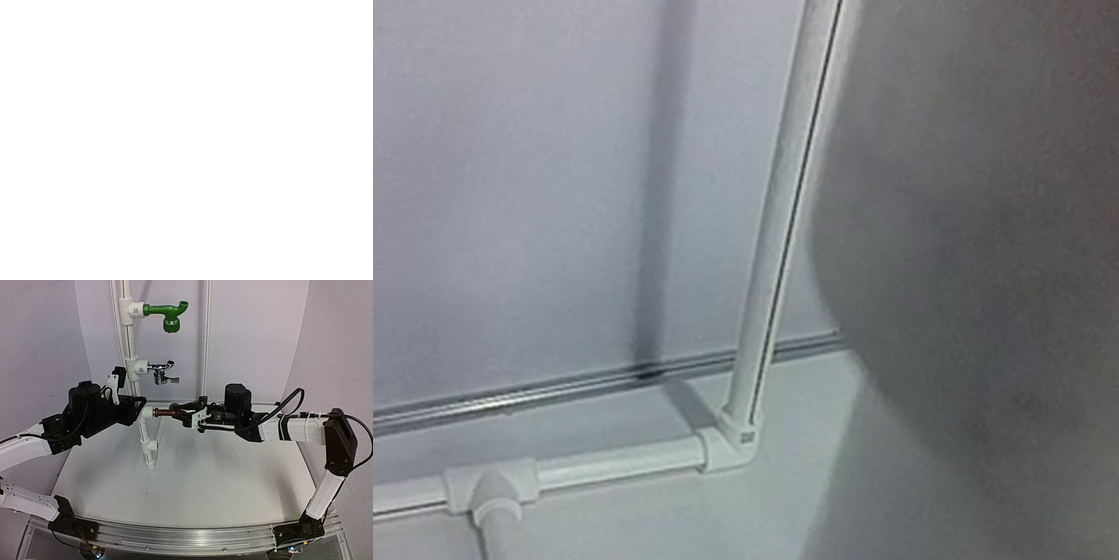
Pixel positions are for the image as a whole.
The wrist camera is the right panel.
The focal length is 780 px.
- Between the spot at pixel (481, 469) and the spot at pixel (554, 183), how far is it, in centimetres? Format: JSON
- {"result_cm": 21.5}
- What distance separates the spot at pixel (401, 316) from the spot at pixel (550, 104), in centimetres? Format: JSON
- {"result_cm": 19.7}
- What is the direct line distance between the spot at pixel (492, 229) and the spot at pixel (593, 446), in centimetres? Format: JSON
- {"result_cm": 18.4}
- How far does the camera sit from the spot at pixel (481, 469), in centimetres? Format: JSON
- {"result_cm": 53.2}
- is the spot at pixel (554, 183) closer than 40 centimeters to the camera
Format: JSON
- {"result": false}
- How far from the camera would you say the spot at pixel (593, 446) is, in centimetres? Format: JSON
- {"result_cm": 59.0}
- What's the distance from my viewpoint to the spot at pixel (492, 229), in centimetres? Format: JSON
- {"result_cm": 56.0}
